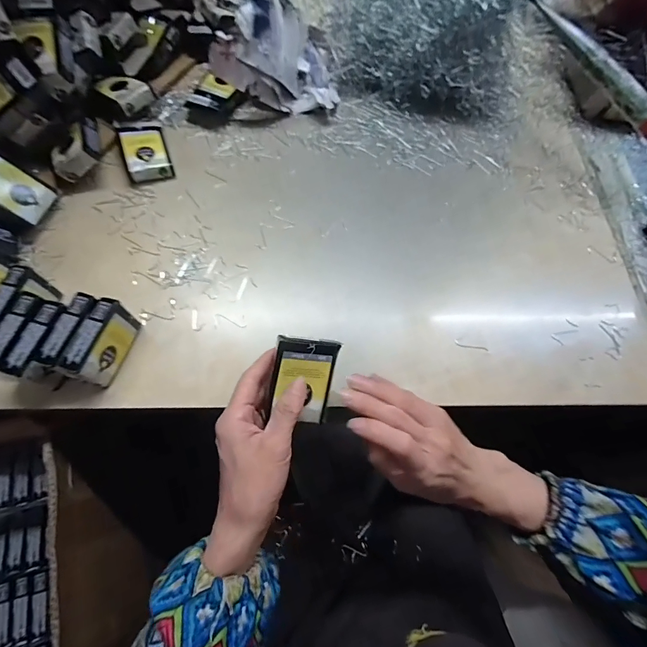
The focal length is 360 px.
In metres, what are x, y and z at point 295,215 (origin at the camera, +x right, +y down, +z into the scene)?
(-0.035, -0.136, 0.457)

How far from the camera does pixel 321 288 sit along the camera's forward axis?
42.4 cm

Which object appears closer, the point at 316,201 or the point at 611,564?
the point at 611,564

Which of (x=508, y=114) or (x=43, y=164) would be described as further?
(x=508, y=114)

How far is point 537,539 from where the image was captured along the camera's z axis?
303 millimetres

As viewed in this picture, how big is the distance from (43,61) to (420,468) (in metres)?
0.533

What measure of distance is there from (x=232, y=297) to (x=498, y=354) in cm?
30.0

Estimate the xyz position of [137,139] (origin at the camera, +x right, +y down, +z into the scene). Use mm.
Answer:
(-235, -232, 458)

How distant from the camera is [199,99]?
494 mm

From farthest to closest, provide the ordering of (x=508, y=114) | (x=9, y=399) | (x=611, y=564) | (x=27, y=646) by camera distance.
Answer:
1. (x=508, y=114)
2. (x=27, y=646)
3. (x=9, y=399)
4. (x=611, y=564)

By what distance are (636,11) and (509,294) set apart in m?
0.454

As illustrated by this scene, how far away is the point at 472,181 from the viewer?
489mm

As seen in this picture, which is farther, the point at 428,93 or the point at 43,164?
the point at 428,93

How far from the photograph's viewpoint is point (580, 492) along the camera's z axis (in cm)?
30.9

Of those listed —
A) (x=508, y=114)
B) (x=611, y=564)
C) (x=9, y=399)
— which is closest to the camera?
(x=611, y=564)

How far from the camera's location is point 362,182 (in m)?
0.486

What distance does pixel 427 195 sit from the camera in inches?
18.91

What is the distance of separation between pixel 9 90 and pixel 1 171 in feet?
0.272

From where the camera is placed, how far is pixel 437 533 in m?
0.500

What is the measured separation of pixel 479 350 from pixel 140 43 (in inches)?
24.00

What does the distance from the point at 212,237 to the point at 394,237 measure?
0.224m

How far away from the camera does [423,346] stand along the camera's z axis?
1.307 ft

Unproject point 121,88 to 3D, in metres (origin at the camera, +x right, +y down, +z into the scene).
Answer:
(-0.263, -0.305, 0.472)
